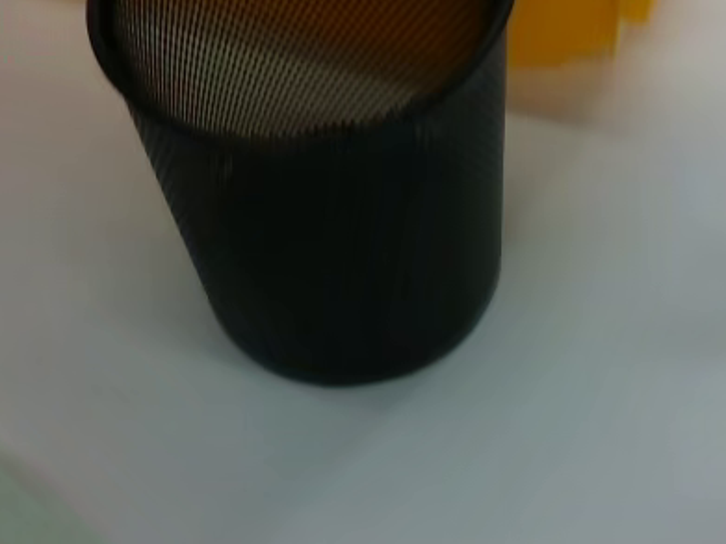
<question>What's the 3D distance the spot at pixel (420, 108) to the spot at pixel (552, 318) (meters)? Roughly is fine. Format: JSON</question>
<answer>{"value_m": 0.10}</answer>
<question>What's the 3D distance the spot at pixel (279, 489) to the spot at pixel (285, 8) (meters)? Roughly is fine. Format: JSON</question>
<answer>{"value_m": 0.11}</answer>
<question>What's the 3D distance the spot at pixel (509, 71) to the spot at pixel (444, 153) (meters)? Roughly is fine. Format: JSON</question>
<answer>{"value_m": 0.13}</answer>
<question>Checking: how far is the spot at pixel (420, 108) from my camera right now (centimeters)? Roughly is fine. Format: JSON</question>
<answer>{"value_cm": 20}</answer>
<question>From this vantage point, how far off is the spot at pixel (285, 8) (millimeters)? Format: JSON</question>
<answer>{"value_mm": 264}</answer>
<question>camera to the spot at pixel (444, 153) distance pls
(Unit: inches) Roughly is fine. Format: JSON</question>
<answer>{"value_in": 8}</answer>
